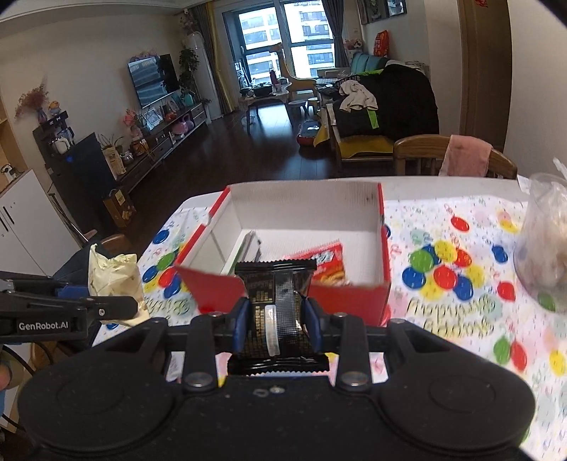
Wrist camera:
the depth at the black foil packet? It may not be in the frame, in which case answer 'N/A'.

0.13 m.

